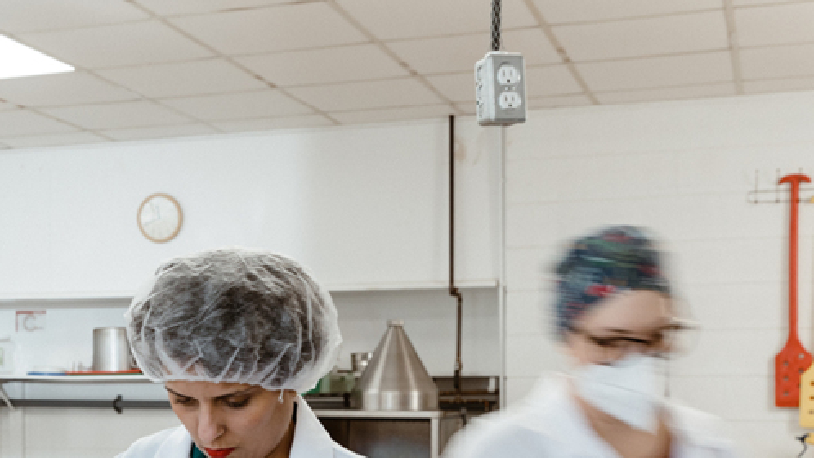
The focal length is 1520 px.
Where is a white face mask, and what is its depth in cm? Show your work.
Pixel: (625, 390)
Endpoints: (572, 378), (662, 396)
Size in pixels = √((662 − 572)² + (396 − 378)²) = 92 px
Actual size ≈ 13.6 cm
Depth = focal length × actual size / size in pixels = 1520 × 13.6 / 92 = 224.7 cm
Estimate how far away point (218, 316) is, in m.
2.218
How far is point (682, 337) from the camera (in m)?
2.269
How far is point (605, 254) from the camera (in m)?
2.241
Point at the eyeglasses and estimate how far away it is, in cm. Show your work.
Pixel: (643, 344)
Endpoints: (572, 331), (692, 337)
Size in pixels = √((692 − 572)² + (337 − 331)²) = 120 px
Actual size ≈ 17.7 cm
Depth = focal length × actual size / size in pixels = 1520 × 17.7 / 120 = 224.2 cm
